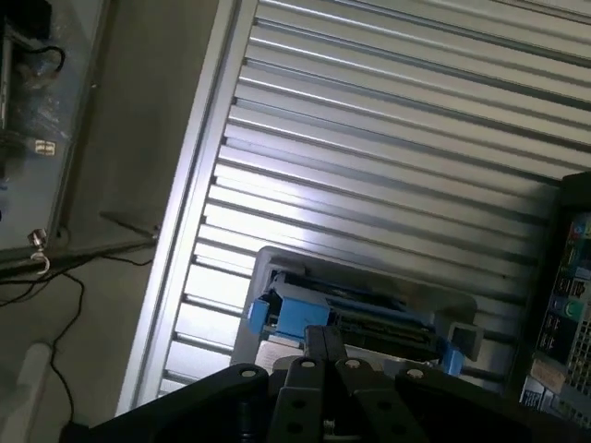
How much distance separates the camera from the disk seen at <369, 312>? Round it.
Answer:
22 cm
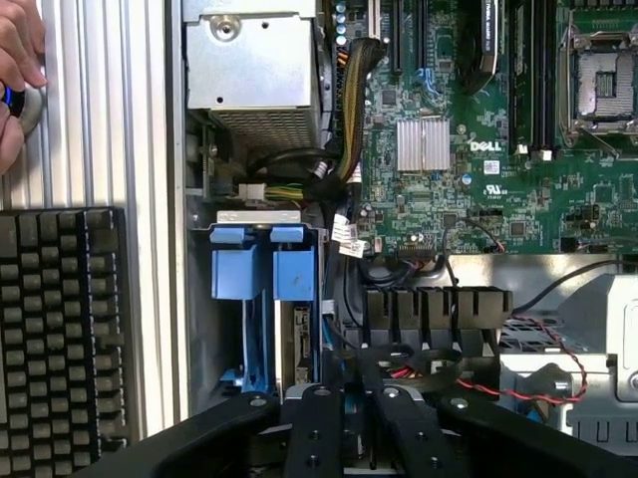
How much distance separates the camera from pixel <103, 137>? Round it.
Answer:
37 cm
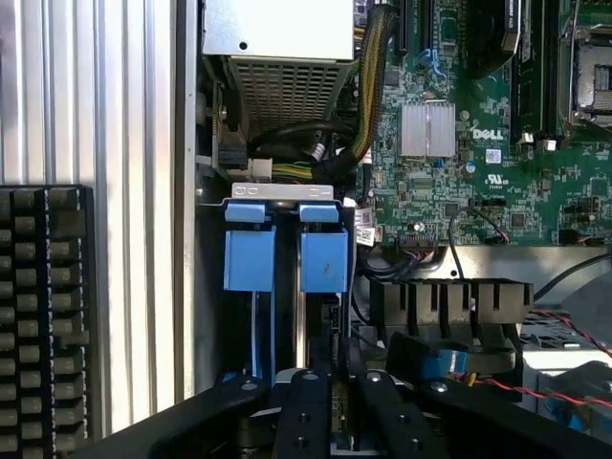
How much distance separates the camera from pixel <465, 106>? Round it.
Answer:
31 cm
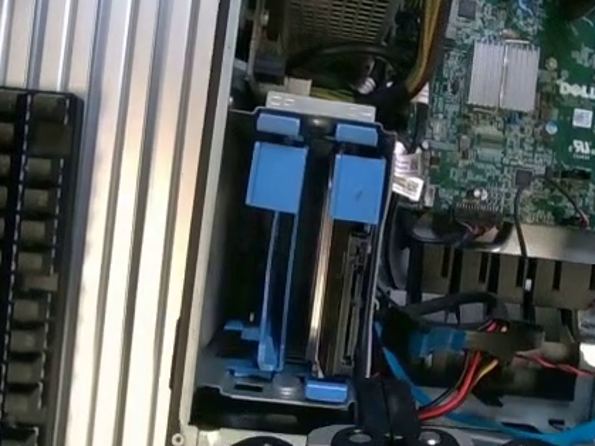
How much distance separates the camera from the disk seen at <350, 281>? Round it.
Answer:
23 cm
